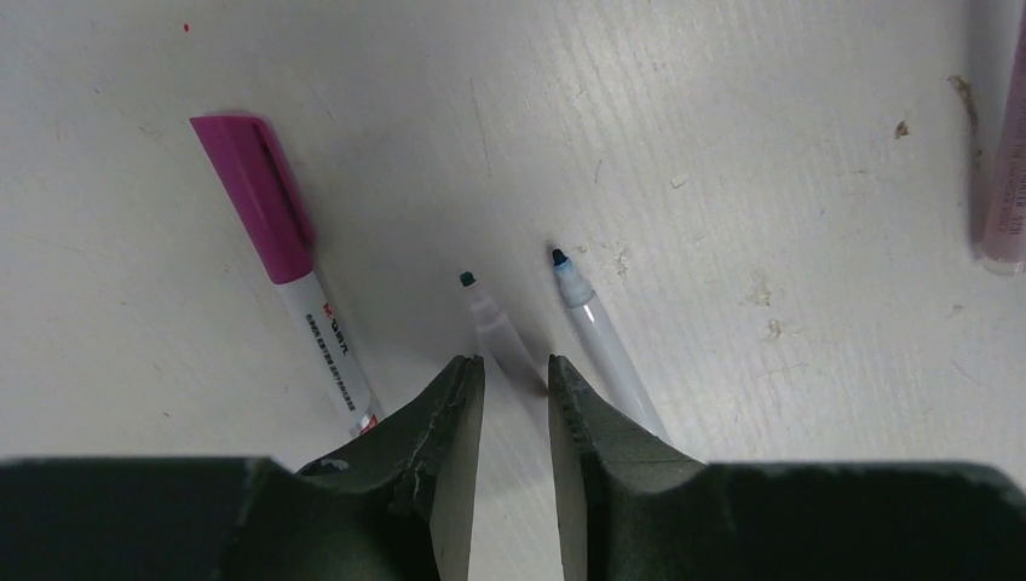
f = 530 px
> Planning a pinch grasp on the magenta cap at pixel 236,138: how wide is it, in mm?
15mm
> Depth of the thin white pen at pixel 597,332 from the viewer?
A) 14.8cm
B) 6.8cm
A
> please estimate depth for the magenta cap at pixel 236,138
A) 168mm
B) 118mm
B
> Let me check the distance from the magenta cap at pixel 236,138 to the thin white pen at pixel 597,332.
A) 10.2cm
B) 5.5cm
A
